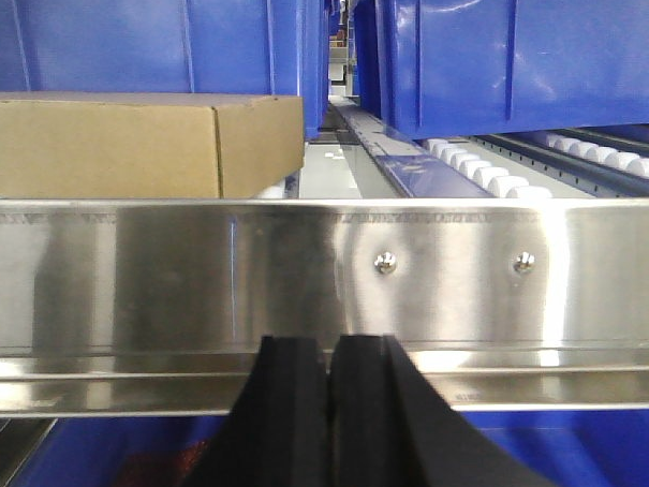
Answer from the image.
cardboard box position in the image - 142,145
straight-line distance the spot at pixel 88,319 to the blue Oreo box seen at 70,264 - not in this picture
